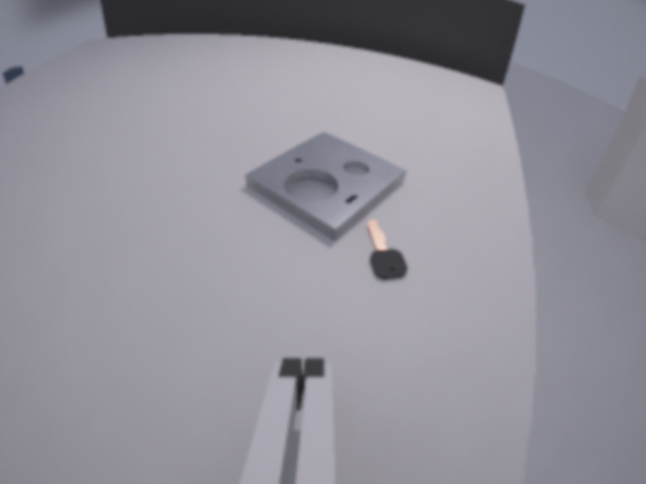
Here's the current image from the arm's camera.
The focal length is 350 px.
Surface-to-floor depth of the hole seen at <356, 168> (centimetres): 0.5
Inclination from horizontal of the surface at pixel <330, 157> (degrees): 0
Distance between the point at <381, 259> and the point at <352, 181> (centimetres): 7.7
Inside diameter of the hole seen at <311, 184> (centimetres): 4.3
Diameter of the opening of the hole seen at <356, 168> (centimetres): 2.2
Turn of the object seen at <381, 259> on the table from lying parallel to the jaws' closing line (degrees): 80
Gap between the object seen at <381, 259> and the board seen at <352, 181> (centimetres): 0.8
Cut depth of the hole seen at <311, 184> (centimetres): 0.9
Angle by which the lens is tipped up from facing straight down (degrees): 43
